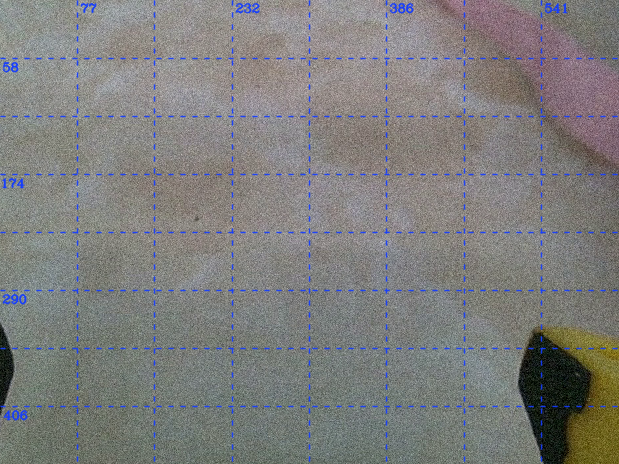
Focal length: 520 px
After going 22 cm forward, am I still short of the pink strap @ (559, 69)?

No.

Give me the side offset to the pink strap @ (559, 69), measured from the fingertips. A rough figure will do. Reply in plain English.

12 cm right, roughly.

